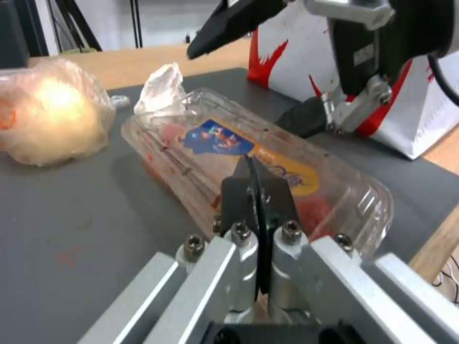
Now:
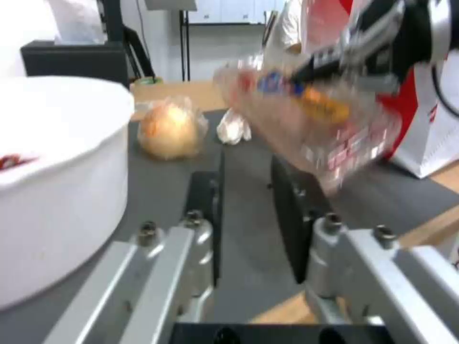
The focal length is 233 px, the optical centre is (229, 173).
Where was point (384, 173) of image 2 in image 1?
[367, 155]
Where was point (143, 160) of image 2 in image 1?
[5, 171]
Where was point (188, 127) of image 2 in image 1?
[78, 114]
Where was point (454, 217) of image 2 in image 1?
out of view
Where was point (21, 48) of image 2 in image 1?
out of view
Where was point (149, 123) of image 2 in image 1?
[3, 110]
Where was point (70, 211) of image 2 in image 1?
out of view
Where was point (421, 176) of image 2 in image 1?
[413, 156]
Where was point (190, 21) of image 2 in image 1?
out of view
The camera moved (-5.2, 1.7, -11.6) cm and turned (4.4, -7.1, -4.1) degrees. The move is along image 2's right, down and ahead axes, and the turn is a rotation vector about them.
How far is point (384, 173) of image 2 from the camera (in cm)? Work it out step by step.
Same point in image 1: (367, 155)
Lens distortion: small, but non-square pixels can throw off triangulation
Depth by eye ≈ 36.1 cm
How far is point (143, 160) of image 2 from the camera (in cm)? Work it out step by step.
Same point in image 1: (5, 171)
Lens distortion: small
Corrected for the turn = (5, 171) rotated by (-4.4, 7.1, 4.1) degrees = (55, 175)
Parallax in x = 55 - 143 = -88 px
Pixels from centre = 55 - 229 = -174 px
Depth = (focal length × move right - pixels from centre × move ahead) / parallax = (233 × (-5.2) - (-174) × (-11.6)) / (-88) = (-1211.6 - 2018.4) / (-88) = -3230 / (-88) = 36.7 cm
